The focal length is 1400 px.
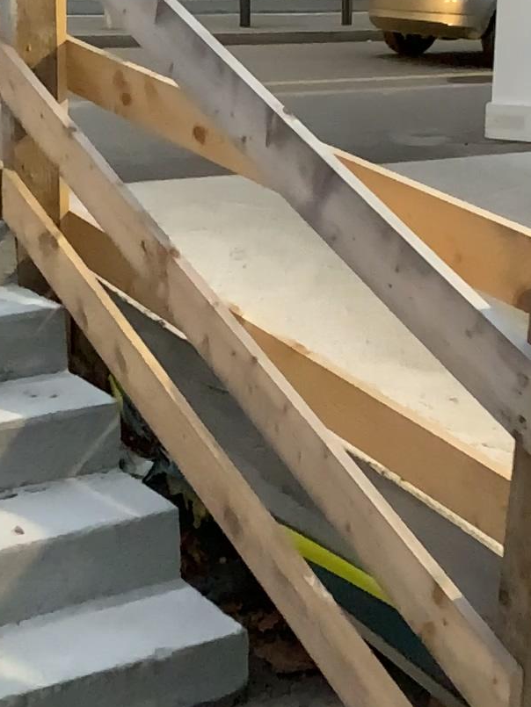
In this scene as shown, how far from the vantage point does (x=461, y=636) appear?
2206 mm

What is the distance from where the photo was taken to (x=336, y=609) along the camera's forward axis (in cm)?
266

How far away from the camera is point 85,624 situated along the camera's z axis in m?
2.86

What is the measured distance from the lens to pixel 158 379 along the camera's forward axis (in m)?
3.09

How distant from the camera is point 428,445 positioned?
2603mm

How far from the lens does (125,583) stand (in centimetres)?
300

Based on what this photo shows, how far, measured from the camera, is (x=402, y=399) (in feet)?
9.24

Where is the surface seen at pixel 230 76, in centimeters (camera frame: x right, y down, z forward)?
(-6, -51, 257)

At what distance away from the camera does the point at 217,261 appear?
365cm

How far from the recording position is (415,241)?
2.31m
